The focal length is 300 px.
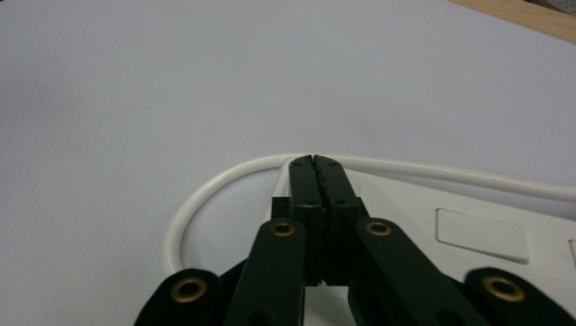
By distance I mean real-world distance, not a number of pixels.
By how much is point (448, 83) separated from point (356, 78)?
0.194ft

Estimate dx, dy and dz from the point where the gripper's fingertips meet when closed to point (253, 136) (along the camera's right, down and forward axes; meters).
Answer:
(-0.028, -0.021, 0.053)

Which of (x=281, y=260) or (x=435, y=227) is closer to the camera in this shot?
(x=281, y=260)

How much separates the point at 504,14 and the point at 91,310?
378 millimetres

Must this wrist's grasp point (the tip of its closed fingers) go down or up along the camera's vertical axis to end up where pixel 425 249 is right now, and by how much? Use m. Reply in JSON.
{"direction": "down", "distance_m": 0.023}

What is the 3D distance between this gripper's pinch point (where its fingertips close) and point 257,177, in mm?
43

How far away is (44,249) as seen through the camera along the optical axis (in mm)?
129

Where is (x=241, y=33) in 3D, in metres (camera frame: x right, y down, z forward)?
(-0.036, -0.101, 0.229)

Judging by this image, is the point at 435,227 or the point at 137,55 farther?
the point at 137,55

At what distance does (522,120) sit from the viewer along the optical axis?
0.169 meters

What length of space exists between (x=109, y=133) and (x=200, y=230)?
8.7 cm

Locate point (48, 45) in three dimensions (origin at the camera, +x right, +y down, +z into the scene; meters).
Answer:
(-0.183, -0.090, 0.225)

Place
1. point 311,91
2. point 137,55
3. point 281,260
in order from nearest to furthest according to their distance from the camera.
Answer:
point 281,260 < point 311,91 < point 137,55

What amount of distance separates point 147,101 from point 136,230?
3.48 inches

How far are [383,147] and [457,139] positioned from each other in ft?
0.137

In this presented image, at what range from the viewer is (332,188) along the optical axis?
0.084 meters

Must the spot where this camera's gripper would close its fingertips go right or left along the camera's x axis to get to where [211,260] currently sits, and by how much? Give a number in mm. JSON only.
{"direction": "left", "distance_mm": 41}

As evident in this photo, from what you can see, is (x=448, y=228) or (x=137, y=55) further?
(x=137, y=55)

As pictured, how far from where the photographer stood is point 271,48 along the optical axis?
0.216 meters

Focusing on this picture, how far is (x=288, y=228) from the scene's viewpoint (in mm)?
72

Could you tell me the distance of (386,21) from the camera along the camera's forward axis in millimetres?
234

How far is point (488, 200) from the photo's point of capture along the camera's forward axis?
0.444 ft

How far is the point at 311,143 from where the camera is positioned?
6.37 inches

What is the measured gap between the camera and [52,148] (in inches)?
6.43

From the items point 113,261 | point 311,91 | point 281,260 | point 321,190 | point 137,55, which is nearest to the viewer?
point 281,260

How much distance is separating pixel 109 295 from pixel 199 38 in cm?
18.4

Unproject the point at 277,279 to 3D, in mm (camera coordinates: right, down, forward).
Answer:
(-2, 22, 55)
